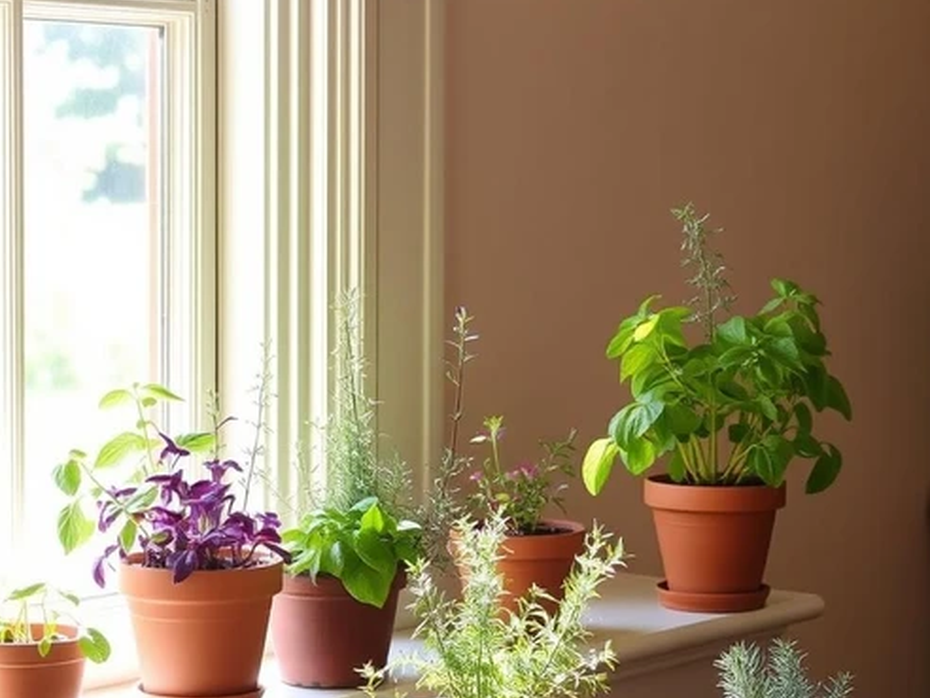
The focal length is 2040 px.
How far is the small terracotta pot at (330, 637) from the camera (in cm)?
251.4
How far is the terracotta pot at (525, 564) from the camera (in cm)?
278.7
